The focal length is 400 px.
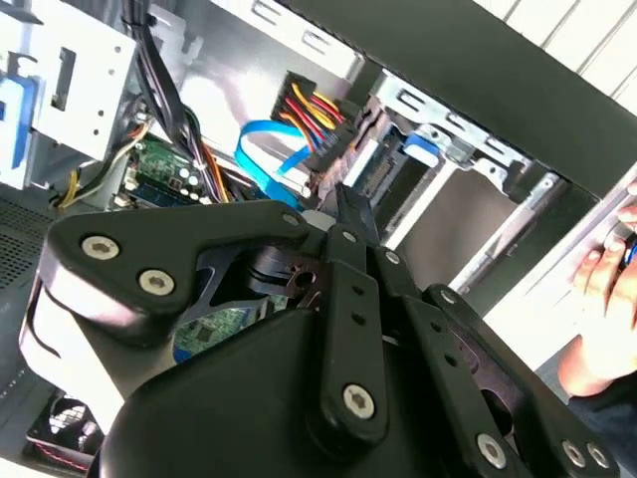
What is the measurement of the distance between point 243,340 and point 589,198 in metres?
0.182

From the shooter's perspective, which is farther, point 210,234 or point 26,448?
point 26,448

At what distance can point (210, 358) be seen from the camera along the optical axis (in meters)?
0.070

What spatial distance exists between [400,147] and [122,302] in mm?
160

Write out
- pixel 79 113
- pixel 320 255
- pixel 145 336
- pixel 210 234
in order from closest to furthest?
pixel 145 336 → pixel 210 234 → pixel 320 255 → pixel 79 113

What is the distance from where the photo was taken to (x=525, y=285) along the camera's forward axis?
0.424m

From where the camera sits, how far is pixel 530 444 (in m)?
0.088

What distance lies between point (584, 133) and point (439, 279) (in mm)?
133

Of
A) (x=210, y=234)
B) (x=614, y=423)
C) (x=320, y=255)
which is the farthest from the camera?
(x=614, y=423)

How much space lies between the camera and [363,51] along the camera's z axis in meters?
0.156

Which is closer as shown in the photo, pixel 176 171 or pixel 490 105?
pixel 490 105

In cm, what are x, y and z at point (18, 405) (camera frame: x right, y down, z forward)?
(-27.0, 15.3, 35.2)

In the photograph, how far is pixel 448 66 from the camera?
158 mm

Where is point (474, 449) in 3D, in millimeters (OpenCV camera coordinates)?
(27, 36, 66)

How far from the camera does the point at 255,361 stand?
0.240 feet

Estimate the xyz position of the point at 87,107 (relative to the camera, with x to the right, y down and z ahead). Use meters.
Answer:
(-0.105, -0.059, 0.178)

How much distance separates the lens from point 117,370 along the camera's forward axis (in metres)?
0.066

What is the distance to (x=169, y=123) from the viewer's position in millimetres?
235

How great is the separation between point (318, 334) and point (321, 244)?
1.63 inches

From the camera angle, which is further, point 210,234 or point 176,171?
point 176,171

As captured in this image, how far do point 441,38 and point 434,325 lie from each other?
0.378 ft

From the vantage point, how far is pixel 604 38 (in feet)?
1.005

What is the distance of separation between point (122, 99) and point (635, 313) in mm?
448
